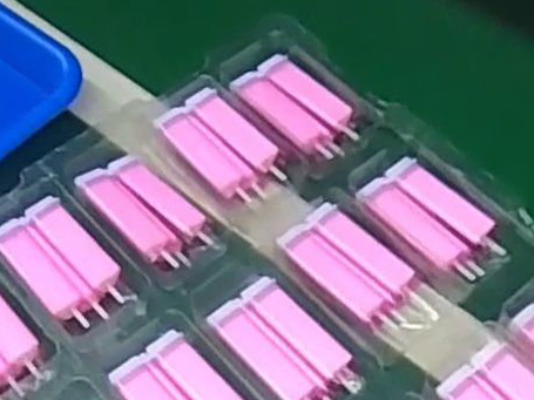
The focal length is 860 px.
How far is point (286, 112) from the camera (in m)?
0.460
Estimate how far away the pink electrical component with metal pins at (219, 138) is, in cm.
45.0
